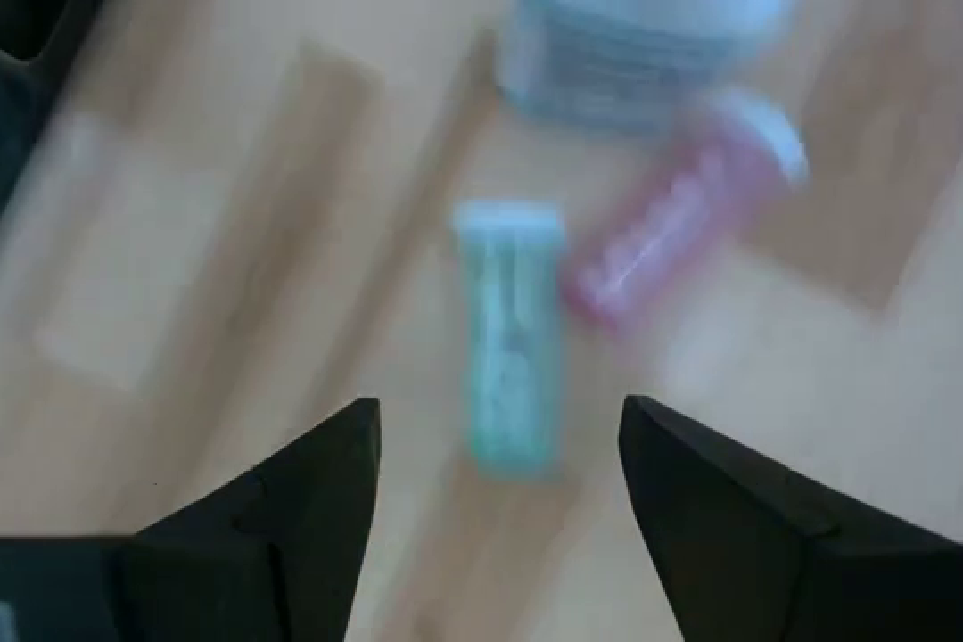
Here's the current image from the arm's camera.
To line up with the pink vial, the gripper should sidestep right.
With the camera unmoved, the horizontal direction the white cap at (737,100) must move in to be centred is left.
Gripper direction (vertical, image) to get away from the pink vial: down.
